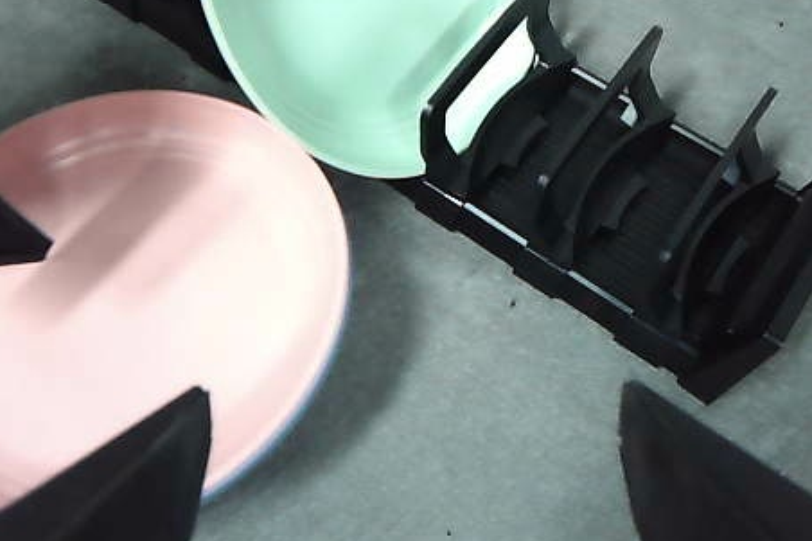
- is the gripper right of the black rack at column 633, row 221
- No
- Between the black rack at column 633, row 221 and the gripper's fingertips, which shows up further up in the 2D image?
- The black rack at column 633, row 221
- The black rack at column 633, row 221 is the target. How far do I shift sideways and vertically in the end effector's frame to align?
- Right by 10.7 cm, then down by 7.5 cm
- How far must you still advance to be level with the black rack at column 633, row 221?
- 26.8 cm
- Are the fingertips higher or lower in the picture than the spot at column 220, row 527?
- Higher
